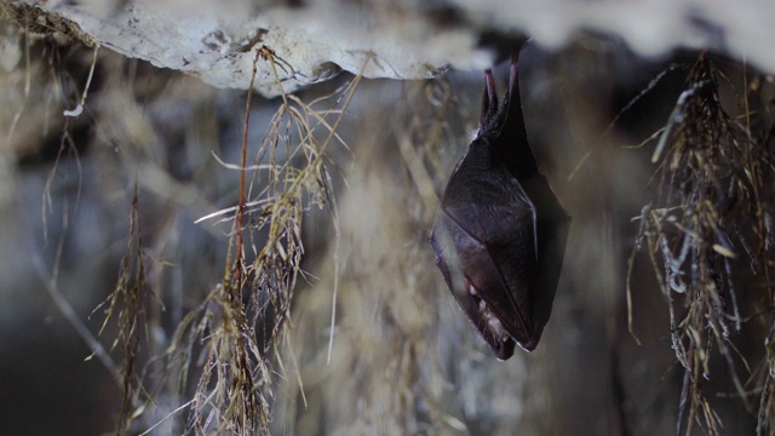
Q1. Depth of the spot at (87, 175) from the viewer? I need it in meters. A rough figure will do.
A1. Approximately 0.26 meters

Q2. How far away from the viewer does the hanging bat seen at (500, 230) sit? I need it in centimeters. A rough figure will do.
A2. Approximately 21 centimeters

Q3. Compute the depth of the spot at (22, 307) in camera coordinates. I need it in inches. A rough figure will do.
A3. Approximately 10 inches

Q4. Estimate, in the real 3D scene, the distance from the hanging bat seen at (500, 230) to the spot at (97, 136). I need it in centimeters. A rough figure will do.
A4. Approximately 11 centimeters

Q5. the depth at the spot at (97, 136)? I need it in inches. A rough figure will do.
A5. Approximately 10 inches

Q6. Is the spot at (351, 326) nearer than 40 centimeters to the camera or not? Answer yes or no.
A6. Yes

